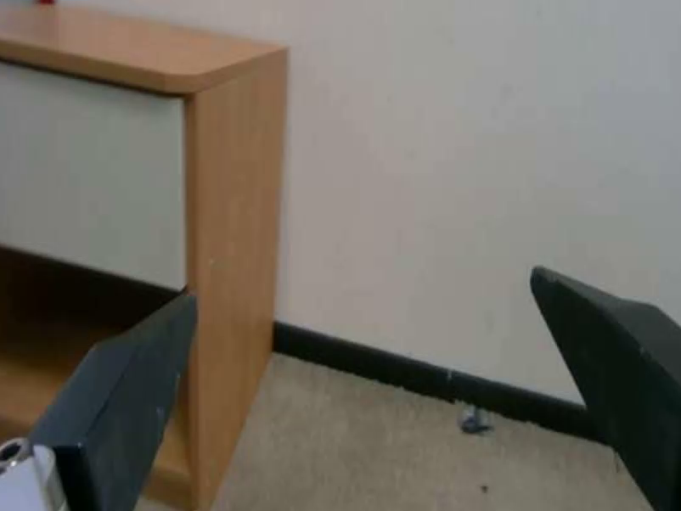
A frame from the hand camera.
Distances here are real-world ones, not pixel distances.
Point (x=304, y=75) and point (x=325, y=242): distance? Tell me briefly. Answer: About 21.3 cm apart.
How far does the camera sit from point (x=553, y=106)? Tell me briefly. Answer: Close to 60.2 cm.
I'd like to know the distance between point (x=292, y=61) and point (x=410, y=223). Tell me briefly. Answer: Approximately 27.2 cm.
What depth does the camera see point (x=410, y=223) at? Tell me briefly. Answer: It's 69.2 cm away.
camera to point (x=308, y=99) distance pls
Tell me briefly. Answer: The camera is 64.4 cm from point (x=308, y=99).
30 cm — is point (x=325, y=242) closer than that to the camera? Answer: no
